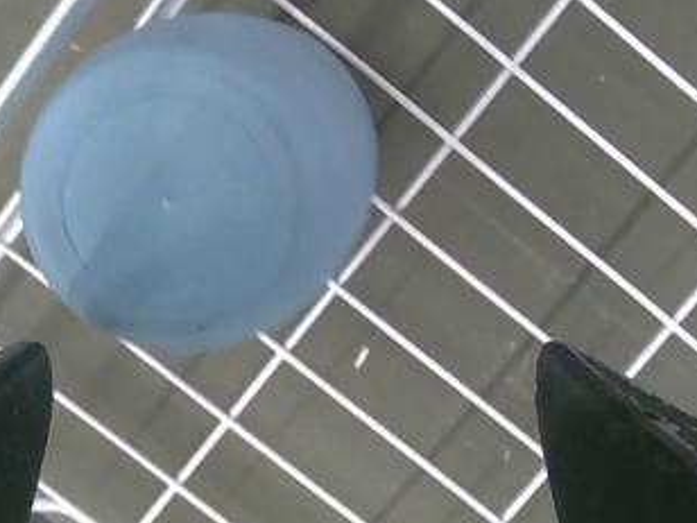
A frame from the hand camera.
(1) Is it the case that the spot at (302, 263) is closer to the camera than the spot at (270, 410)? Return a boolean.
Solution: true
(2) Give the depth of the spot at (634, 270) relative to the camera. Report lengths in inches. Leave out the unit.
Solution: 11.9
(3) Compared to the spot at (290, 46), how much farther from the lens is the spot at (442, 426)? Report lengths in inches. Leave out the unit.
Solution: 4.7
